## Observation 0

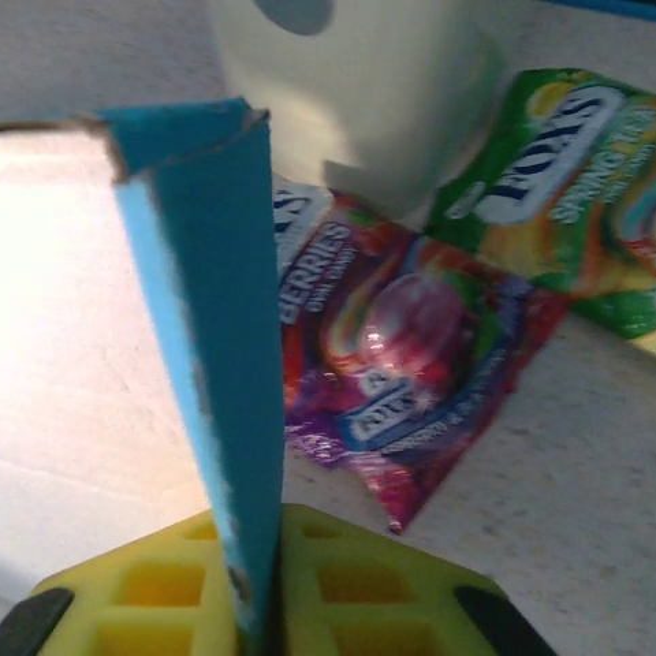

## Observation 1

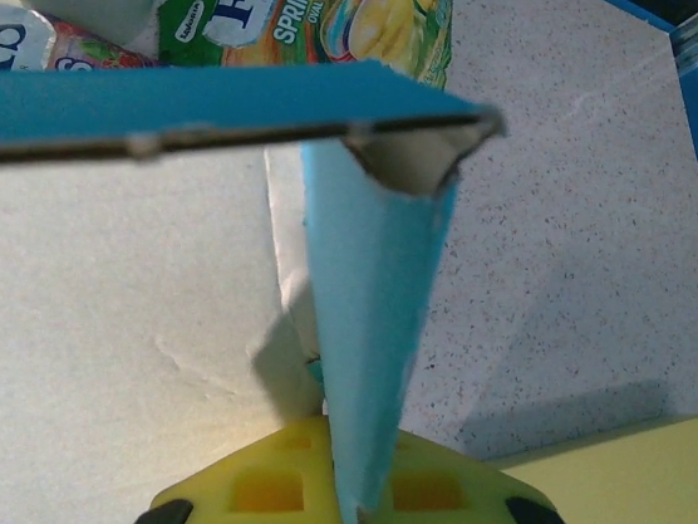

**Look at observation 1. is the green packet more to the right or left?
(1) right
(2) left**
(2) left

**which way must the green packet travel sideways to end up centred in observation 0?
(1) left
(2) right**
(1) left

